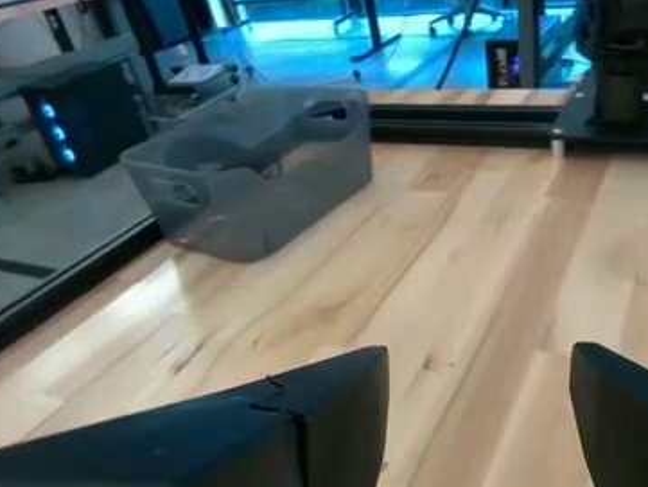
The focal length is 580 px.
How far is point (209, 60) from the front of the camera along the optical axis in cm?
476.7

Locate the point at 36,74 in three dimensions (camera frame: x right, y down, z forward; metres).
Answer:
(-1.480, -0.882, 3.386)

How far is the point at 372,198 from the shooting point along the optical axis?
0.55 m

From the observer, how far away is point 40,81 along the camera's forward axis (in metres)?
3.33

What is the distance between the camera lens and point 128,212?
2.93m

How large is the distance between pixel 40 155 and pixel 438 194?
11.556ft

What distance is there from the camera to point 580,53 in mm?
517

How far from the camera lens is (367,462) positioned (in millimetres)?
85

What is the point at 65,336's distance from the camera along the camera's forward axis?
1.481ft

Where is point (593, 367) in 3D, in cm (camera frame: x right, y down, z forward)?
(4.2, 2.0, 8.6)

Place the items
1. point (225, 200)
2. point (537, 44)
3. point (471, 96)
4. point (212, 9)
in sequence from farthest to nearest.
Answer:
1. point (212, 9)
2. point (537, 44)
3. point (471, 96)
4. point (225, 200)

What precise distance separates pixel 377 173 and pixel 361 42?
4.48 meters

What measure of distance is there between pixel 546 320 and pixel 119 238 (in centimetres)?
37.7

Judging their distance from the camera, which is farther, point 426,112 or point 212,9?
point 212,9

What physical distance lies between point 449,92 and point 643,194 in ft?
1.25

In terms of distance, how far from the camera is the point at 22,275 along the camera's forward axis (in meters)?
2.58

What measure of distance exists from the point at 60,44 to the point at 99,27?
0.26 metres

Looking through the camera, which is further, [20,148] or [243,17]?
[243,17]

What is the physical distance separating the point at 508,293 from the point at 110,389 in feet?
0.86

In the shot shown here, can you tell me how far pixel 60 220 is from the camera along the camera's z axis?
302.5cm

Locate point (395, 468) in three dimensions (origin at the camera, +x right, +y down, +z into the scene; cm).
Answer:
(3.6, 11.1, 28.1)

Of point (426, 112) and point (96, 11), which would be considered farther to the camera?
point (96, 11)

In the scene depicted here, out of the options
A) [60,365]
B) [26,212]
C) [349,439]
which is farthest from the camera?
[26,212]
